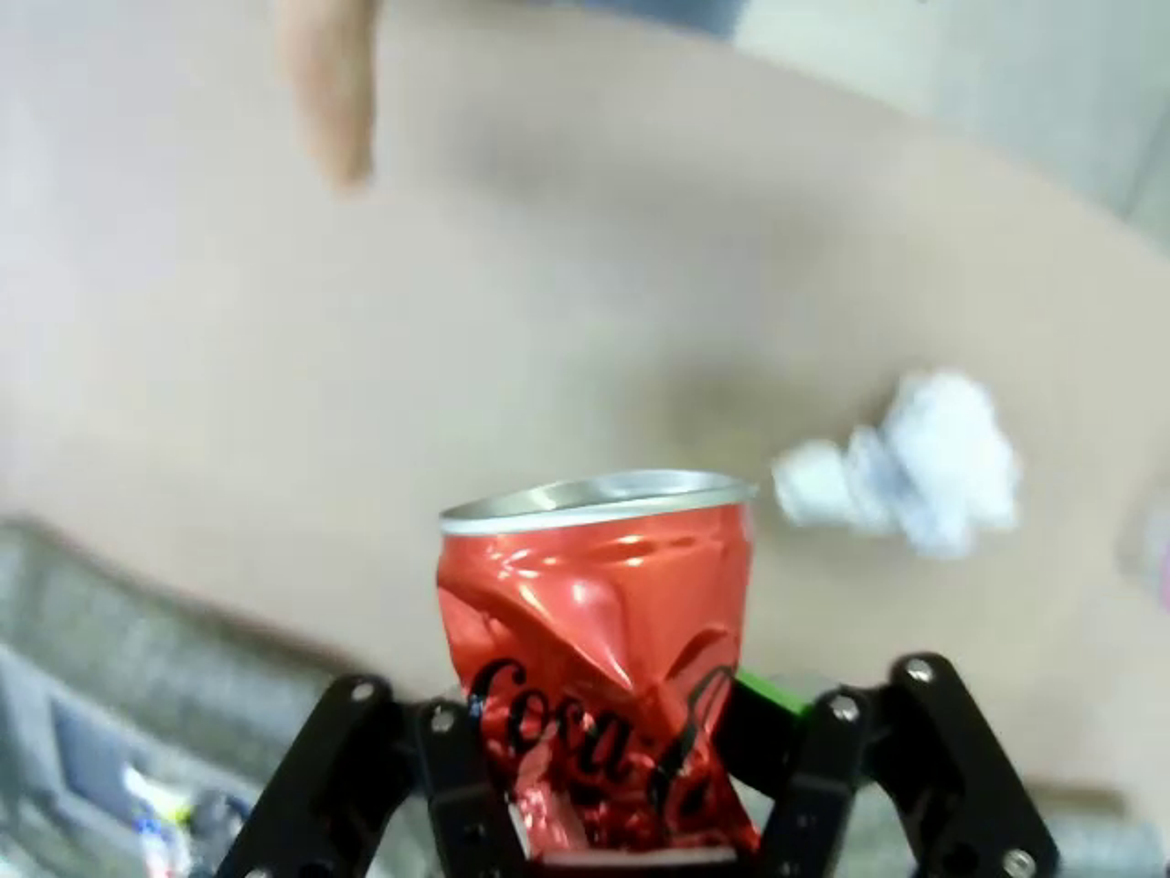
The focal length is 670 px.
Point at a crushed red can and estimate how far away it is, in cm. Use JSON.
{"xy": [591, 595], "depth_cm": 9.7}
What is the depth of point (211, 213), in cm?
21.9
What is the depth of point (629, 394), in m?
0.22
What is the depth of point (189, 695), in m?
0.21
